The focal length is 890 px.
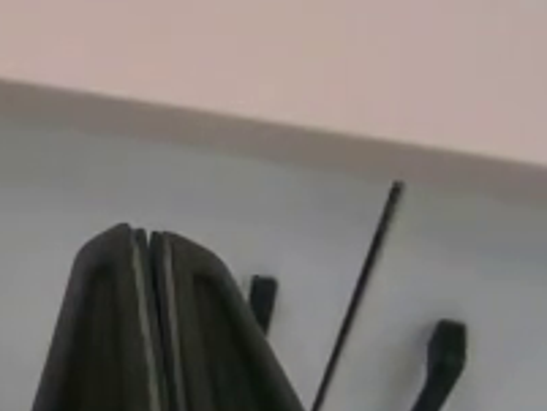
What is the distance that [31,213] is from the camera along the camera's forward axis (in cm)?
40.4

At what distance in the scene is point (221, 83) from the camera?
0.363 meters

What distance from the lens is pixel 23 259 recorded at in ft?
1.412

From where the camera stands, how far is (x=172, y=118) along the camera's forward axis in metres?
0.349

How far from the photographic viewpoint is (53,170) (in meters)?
0.383

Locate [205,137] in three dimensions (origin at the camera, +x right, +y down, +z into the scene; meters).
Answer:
(-0.028, -0.026, 0.353)

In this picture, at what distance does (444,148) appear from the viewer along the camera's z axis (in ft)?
1.167

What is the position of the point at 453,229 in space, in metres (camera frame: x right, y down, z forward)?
(0.070, 0.011, 0.390)

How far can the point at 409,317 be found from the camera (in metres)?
0.430

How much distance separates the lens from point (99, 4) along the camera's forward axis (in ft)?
1.287

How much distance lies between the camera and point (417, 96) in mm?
377

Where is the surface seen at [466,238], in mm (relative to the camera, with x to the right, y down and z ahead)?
(76, 14, 392)

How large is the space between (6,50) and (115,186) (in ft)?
0.248

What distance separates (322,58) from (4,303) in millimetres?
208
